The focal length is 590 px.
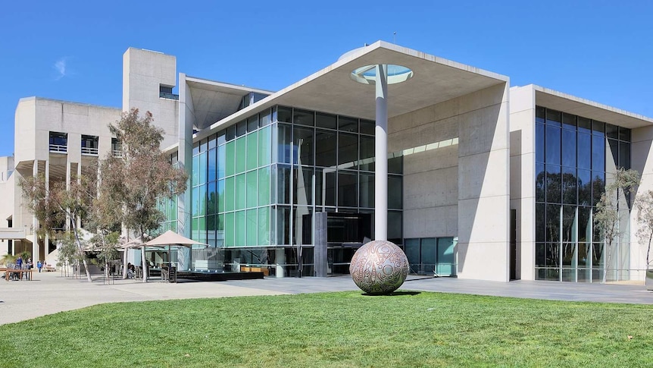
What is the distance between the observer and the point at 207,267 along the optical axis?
125 feet

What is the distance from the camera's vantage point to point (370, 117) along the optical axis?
34.0 meters

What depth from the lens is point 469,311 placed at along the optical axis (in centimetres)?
1238

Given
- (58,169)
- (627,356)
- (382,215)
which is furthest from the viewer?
(58,169)

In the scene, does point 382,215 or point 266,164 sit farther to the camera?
point 266,164

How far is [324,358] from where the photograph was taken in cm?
780

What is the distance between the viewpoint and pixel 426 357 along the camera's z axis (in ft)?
25.1

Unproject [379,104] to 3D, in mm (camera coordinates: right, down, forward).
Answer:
(2315, -3498, 25953)

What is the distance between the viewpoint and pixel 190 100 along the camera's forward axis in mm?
37719

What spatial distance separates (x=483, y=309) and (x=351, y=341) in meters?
4.65

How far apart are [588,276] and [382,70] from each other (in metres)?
16.5

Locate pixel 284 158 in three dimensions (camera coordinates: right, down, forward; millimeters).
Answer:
(-2225, -1363, 31234)

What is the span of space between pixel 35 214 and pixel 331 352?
34.8 m

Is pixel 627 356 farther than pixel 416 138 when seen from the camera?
No

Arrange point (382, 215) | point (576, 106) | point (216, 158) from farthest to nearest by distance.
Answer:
point (216, 158) → point (576, 106) → point (382, 215)

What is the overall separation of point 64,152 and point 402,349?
205 feet

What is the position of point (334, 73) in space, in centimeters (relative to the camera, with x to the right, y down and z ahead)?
(35, -489, 2611)

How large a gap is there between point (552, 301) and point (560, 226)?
1687cm

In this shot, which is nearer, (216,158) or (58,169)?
(216,158)

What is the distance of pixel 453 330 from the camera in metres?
9.77

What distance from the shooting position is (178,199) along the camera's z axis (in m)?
39.2

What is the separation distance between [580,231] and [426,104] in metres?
10.9

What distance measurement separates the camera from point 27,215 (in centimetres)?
7012
